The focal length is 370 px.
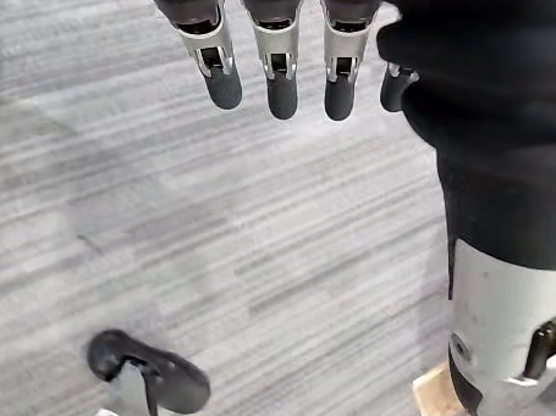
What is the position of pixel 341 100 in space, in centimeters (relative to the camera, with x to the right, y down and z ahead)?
(3.2, -5.4, 18.1)

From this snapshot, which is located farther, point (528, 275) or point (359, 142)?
point (359, 142)

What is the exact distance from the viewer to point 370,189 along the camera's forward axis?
2.005ft

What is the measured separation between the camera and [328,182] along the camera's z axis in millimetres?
591

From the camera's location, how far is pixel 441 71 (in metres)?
0.064

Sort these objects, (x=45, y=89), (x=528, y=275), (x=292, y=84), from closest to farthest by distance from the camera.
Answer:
(x=528, y=275)
(x=292, y=84)
(x=45, y=89)

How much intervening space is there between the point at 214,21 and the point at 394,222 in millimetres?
553

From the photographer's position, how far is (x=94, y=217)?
1.684 ft

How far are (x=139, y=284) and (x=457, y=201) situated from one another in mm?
517

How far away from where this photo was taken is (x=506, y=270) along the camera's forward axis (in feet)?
0.271

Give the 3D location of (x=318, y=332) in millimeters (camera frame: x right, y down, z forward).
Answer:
(67, 204, 601)

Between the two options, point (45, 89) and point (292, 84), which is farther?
point (45, 89)

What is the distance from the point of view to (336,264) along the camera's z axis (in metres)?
0.600

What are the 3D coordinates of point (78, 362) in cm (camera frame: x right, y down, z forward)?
(-25.4, 20.0, 51.4)

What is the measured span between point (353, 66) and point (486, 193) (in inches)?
4.45

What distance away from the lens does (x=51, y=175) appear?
501mm

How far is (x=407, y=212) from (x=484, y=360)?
55.1cm

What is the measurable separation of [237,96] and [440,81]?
128 mm

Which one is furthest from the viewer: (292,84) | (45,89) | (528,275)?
(45,89)

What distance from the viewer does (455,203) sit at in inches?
3.07

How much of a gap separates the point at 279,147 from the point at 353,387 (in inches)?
16.79

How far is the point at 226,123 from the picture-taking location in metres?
0.548
